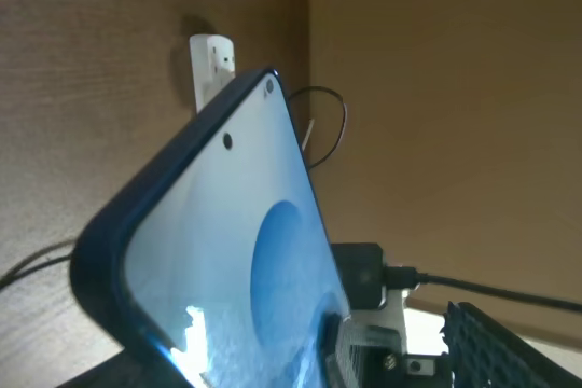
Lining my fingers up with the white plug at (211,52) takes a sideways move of 15.6 cm to the left.
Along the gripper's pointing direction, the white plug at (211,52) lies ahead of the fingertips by 37.3 cm.
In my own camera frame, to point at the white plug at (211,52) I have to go up.
